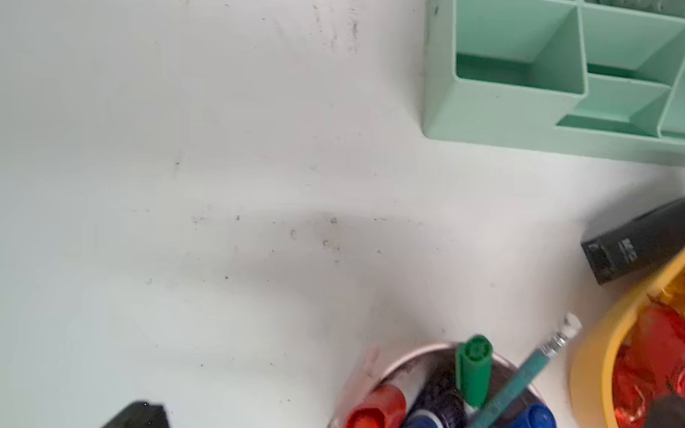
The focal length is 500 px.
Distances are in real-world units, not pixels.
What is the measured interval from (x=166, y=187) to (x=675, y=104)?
376mm

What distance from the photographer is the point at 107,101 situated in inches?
14.19

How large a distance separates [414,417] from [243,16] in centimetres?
28.8

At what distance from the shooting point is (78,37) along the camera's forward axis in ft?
1.213

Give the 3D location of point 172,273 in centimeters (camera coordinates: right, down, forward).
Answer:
(-10.2, 3.2, 33.9)

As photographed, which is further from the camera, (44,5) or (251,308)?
(44,5)

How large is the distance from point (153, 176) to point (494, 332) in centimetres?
24.6

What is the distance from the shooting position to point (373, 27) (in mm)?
381

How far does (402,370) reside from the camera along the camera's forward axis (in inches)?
9.00

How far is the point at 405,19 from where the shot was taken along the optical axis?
384 millimetres

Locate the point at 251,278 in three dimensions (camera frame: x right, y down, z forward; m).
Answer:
(-0.055, 0.036, 0.340)

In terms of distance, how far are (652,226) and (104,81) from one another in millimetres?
387

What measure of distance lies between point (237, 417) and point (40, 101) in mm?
232

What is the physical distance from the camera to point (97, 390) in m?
0.325

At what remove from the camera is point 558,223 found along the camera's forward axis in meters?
0.354

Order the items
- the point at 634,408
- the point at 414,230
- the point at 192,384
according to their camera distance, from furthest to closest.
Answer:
the point at 414,230 → the point at 192,384 → the point at 634,408

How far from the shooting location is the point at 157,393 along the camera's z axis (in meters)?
0.325

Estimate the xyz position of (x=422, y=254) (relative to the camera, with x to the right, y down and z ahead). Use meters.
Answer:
(0.057, 0.024, 0.346)

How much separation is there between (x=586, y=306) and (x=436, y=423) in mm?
173

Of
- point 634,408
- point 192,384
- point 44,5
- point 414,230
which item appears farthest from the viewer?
point 44,5

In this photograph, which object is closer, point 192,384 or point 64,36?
point 192,384

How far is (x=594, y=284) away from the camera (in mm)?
346

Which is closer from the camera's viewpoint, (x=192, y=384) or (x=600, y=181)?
(x=192, y=384)
